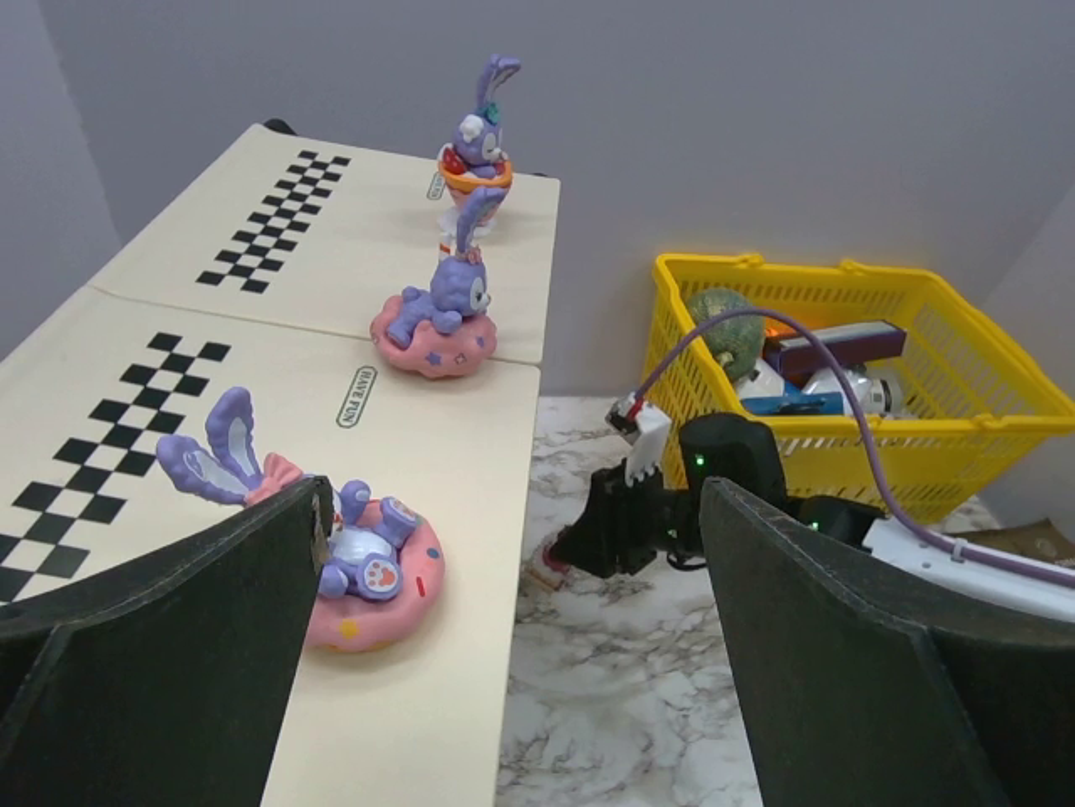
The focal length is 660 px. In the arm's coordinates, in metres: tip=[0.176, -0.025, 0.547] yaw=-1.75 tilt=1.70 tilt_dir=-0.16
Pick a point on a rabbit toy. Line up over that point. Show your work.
Rabbit toy: pixel (225, 474)
Where the gripper would land: (470, 705)
Error right in the image ≈ -0.086 m
Error up in the image ≈ 0.041 m
Image right, in the arm's axes = (cos(yaw), sin(yaw)) = (cos(-1.75), sin(-1.75)) = (-0.178, -0.984)
Image up, in the arm's axes = (-sin(yaw), cos(yaw)) = (0.984, -0.178)
Move = error right · image right + error up · image up = -0.086 · (-0.178, -0.984) + 0.041 · (0.984, -0.178) = (0.056, 0.077) m
Target = tip + move = (0.176, -0.025) + (0.056, 0.077) = (0.232, 0.052) m
Length of the move = √(0.056² + 0.077²) = 0.095 m
Lined up to begin with (within 0.02 m)? 0.095 ≥ 0.02, so no
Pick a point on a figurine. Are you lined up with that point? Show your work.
Figurine: pixel (434, 332)
Where the gripper would land: (470, 705)
Error right in the image ≈ -0.033 m
Error up in the image ≈ 0.165 m
Image right, in the arm's axes = (cos(yaw), sin(yaw)) = (cos(-1.75), sin(-1.75)) = (-0.178, -0.984)
Image up, in the arm's axes = (-sin(yaw), cos(yaw)) = (0.984, -0.178)
Move = error right · image right + error up · image up = -0.033 · (-0.178, -0.984) + 0.165 · (0.984, -0.178) = (0.168, 0.003) m
Target = tip + move = (0.176, -0.025) + (0.168, 0.003) = (0.344, -0.022) m
Length of the move = √(0.168² + 0.003²) = 0.168 m
Lined up (within 0.02 m)? 0.168 ≥ 0.02, so no
